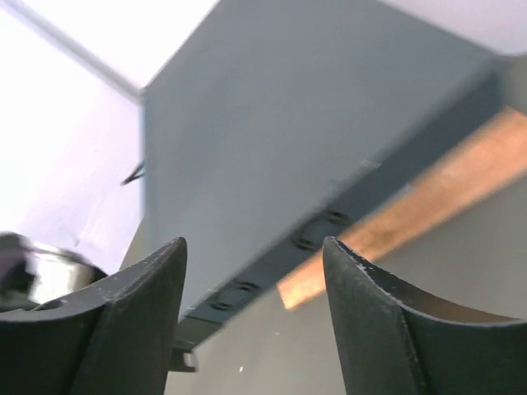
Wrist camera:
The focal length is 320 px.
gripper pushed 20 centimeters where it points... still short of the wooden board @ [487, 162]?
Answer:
Yes.
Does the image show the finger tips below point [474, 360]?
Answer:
No.
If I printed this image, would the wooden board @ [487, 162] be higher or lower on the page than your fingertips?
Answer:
Higher.
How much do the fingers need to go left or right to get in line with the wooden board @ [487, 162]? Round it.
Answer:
31 centimeters to the right.
